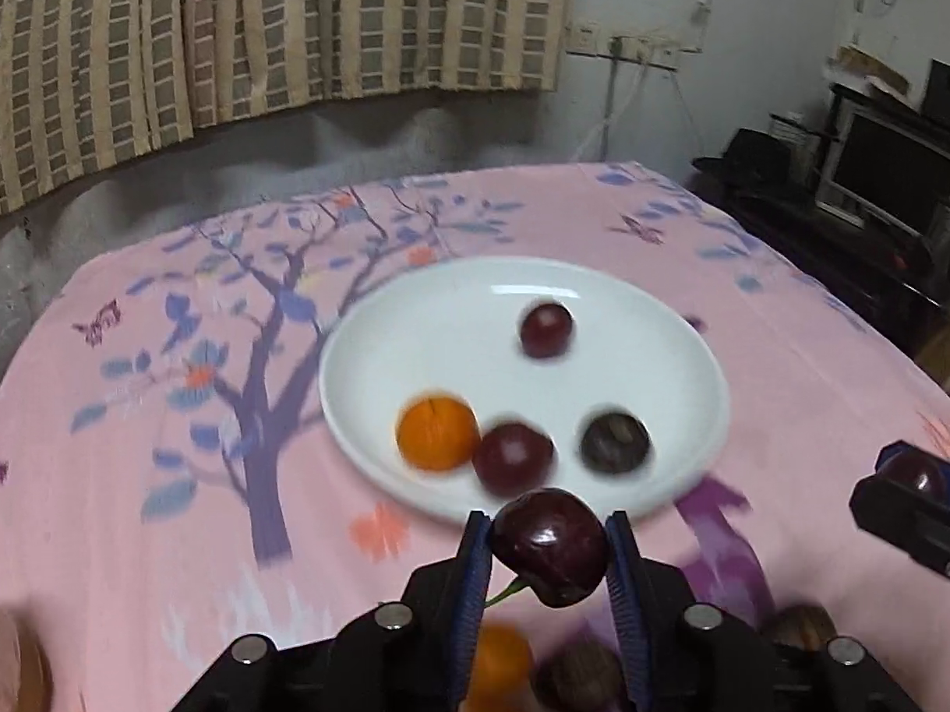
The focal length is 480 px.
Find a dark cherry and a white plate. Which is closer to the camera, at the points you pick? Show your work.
Dark cherry: at (545, 534), depth ≈ 10.6 cm
White plate: at (442, 326), depth ≈ 34.9 cm
Comparison: 10.6 < 34.9
Closer to the camera: dark cherry
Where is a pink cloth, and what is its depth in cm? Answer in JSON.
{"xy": [160, 495], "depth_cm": 21.7}
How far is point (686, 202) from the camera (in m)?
0.613
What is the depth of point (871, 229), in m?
0.988
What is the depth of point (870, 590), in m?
0.224
